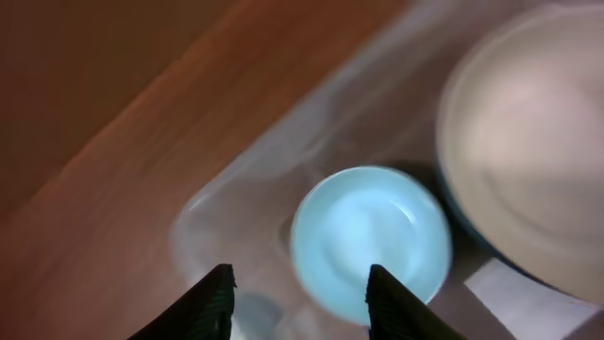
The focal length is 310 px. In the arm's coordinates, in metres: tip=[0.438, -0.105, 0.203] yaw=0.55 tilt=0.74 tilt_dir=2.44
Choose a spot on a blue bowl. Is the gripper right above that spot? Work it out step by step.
Blue bowl: at (370, 240)
Spot straight below the gripper: (358, 257)
Error right in the picture ≈ 0.010 m
Error up in the picture ≈ 0.015 m
Picture right, in the arm's axes = (cos(yaw), sin(yaw)) = (cos(0.55), sin(0.55)) = (0.853, 0.523)
Picture up, in the arm's axes = (-sin(yaw), cos(yaw)) = (-0.523, 0.853)
Move = error right * picture right + error up * picture up = 0.010 * (0.853, 0.523) + 0.015 * (-0.523, 0.853) = (0.001, 0.018) m
Goal = tip + move = (0.438, -0.105) + (0.001, 0.018) = (0.439, -0.087) m
Length of the move = sqrt(0.001^2 + 0.018^2) = 0.018 m
Lined up (within 0.02 m)? 0.018 < 0.02, so yes
